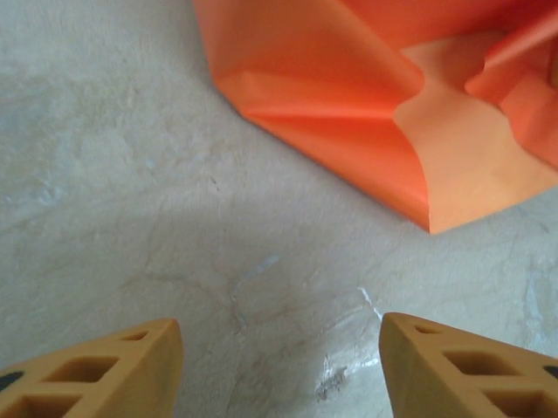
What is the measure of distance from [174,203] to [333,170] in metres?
0.057

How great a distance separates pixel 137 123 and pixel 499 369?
4.54 inches

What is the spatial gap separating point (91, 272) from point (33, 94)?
0.188 ft

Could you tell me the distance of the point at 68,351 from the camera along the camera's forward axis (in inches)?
2.86

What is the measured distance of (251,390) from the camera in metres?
0.110

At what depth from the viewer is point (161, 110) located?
111 millimetres

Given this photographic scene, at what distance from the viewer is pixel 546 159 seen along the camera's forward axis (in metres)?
0.132

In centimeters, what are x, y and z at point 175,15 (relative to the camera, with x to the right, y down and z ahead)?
(-3.6, -6.7, 11.6)

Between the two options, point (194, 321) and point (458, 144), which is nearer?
point (194, 321)

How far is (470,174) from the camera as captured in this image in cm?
13.0

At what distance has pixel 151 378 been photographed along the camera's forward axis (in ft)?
0.245

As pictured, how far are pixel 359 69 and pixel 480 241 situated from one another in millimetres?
89

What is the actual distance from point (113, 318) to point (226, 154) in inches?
2.45

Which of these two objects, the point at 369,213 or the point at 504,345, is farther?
the point at 369,213

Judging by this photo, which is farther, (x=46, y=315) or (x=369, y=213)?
(x=369, y=213)

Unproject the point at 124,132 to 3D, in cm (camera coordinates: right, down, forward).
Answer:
(-4.9, -2.5, 10.8)

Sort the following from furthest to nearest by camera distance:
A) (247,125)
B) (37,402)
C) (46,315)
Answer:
(247,125)
(46,315)
(37,402)

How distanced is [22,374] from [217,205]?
0.215 feet

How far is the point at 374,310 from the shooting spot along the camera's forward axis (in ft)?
0.407

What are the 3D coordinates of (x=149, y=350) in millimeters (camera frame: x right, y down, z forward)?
(-28, 31, 74)

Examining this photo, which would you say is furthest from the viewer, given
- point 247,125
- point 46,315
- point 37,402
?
point 247,125

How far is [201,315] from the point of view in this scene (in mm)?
108

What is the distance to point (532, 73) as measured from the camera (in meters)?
0.129
